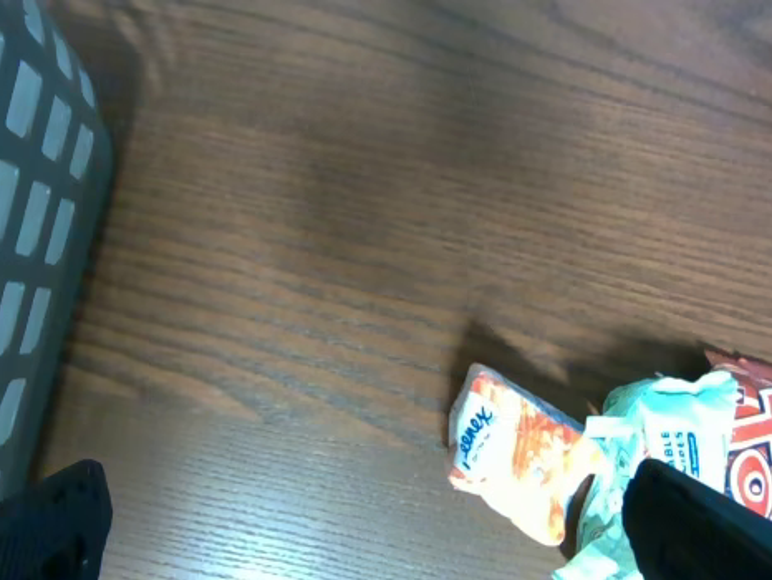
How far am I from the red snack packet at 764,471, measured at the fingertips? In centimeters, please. Estimated at 23.4 cm.
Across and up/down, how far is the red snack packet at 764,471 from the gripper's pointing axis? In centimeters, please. The gripper should go 17.9 cm to the right and 10.2 cm down.
